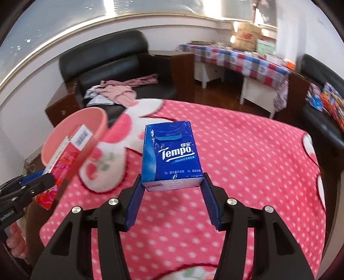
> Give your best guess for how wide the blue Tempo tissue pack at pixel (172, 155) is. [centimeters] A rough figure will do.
The breadth of the blue Tempo tissue pack at pixel (172, 155) is about 5 centimeters.
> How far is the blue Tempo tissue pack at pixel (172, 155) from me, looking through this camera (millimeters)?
In camera coordinates, the blue Tempo tissue pack at pixel (172, 155) has a depth of 120 millimeters.
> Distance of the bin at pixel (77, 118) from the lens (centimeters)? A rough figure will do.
From the viewpoint of this photo, the bin at pixel (77, 118) is 35 centimeters away.
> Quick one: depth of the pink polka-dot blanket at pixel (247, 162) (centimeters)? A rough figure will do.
The distance between the lens and the pink polka-dot blanket at pixel (247, 162) is 21 centimeters.
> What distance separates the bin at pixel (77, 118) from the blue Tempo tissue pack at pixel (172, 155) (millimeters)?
Straight-line distance, the bin at pixel (77, 118) to the blue Tempo tissue pack at pixel (172, 155): 391 millimeters.
